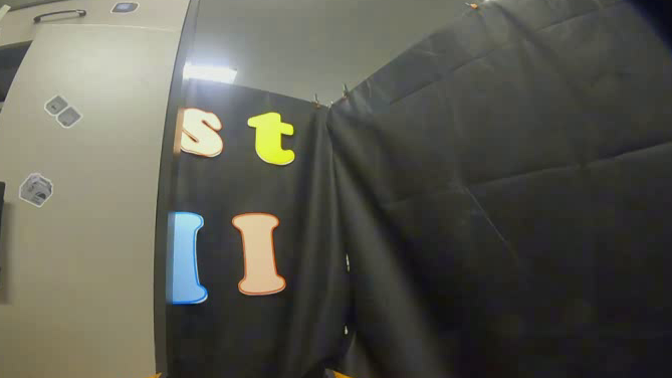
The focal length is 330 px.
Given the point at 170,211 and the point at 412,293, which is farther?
the point at 412,293

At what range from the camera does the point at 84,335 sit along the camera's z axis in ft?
0.820

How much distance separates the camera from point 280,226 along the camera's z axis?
107.1cm

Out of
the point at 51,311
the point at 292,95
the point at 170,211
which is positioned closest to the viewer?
the point at 51,311

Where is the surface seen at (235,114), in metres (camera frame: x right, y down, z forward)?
(-0.353, -0.324, 1.129)

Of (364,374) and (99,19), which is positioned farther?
(364,374)

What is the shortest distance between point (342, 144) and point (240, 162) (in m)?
0.411

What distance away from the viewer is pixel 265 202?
1.070m

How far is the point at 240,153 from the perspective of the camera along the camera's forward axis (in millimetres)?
1082

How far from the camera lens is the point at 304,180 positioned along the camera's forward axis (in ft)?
3.979

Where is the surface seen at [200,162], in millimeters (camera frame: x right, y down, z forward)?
(-430, -108, 974)

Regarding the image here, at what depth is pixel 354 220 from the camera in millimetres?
1120

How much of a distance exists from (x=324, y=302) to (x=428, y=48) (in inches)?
39.73

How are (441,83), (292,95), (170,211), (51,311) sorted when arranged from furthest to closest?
(292,95), (441,83), (170,211), (51,311)

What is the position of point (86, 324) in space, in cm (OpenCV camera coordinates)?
(-28.0, 17.2, 25.6)

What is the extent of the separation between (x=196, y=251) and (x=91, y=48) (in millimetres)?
693

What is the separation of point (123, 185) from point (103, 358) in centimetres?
24.9

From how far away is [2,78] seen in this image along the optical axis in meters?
0.372

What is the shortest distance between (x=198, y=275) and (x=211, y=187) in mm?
322

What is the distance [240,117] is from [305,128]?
290mm

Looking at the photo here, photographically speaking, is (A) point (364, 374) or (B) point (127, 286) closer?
(B) point (127, 286)

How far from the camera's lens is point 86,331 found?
25.3 centimetres

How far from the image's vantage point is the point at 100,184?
306 millimetres
